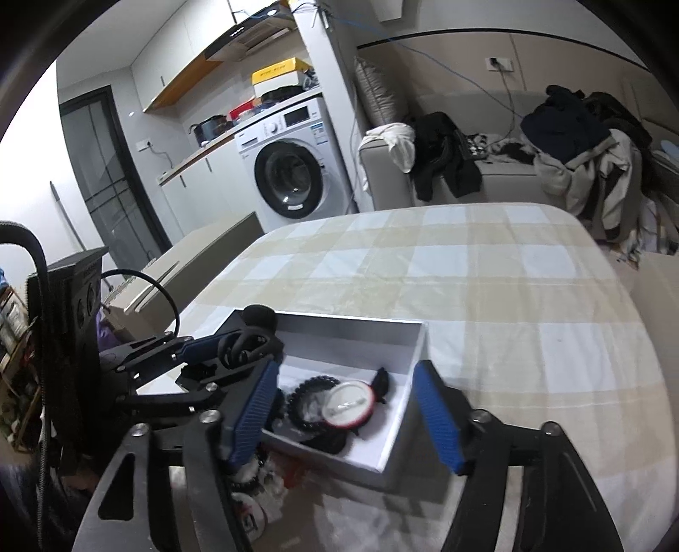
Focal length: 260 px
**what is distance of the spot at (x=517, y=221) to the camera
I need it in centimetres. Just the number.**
34.5

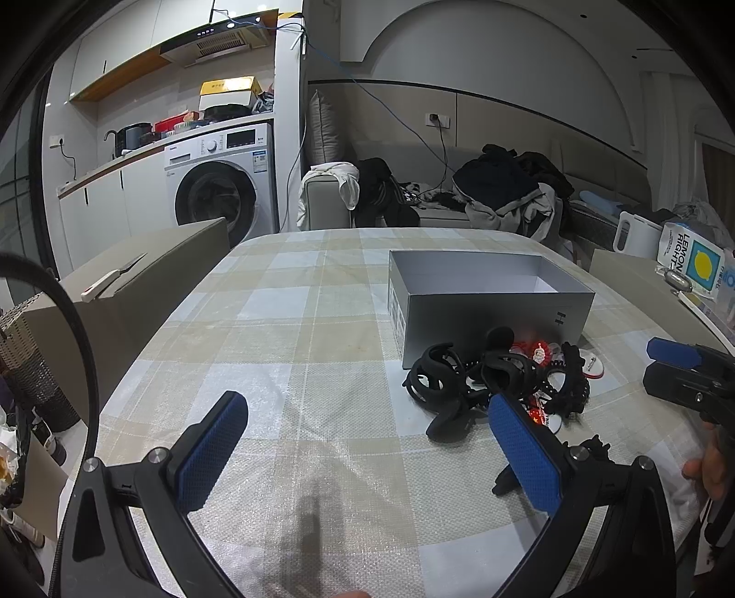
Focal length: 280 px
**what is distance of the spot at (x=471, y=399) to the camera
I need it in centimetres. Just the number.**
16.1

